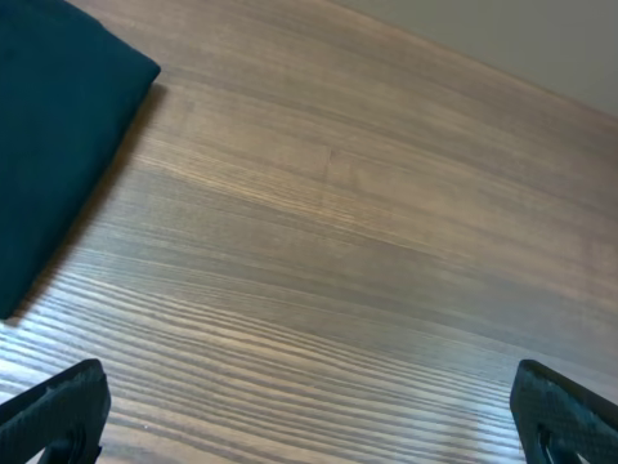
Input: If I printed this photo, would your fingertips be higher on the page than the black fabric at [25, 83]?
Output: No.
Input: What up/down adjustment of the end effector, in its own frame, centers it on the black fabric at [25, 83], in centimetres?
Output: 3.0 centimetres up.
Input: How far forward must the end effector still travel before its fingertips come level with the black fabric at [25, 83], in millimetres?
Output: Around 315 millimetres.
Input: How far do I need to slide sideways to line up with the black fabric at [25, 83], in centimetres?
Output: 25.6 centimetres left.
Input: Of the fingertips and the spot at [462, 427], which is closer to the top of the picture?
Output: The fingertips.
